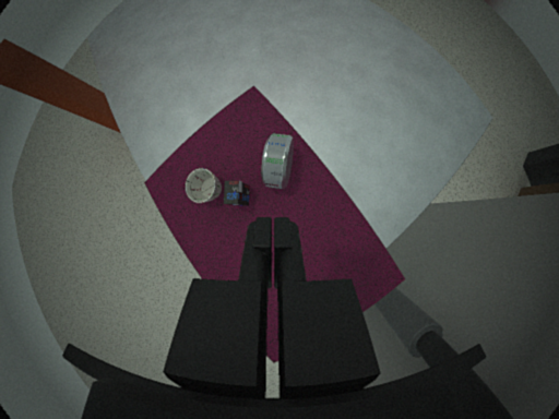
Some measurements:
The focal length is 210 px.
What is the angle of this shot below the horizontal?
83 deg
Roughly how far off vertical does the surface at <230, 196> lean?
90 deg
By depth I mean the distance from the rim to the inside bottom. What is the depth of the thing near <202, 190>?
4 cm
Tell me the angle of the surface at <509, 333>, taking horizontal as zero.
90 deg
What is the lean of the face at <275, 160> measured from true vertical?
77 deg
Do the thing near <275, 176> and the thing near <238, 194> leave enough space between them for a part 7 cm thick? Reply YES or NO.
NO
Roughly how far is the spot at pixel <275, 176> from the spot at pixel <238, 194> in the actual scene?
6 cm
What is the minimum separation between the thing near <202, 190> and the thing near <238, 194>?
2 cm
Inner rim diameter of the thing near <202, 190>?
5 cm
